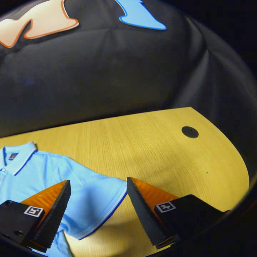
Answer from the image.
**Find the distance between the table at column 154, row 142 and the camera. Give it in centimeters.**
Roughly 24.8 centimeters.

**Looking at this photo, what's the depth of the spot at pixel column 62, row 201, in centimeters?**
About 8.2 centimeters.

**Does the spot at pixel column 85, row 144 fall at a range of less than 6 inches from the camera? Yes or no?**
no

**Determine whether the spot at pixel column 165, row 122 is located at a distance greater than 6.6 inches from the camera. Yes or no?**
yes

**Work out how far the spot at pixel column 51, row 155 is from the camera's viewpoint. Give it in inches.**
The camera is 8.2 inches from the spot at pixel column 51, row 155.

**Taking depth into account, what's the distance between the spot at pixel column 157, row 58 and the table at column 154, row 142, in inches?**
I get 11.3 inches.

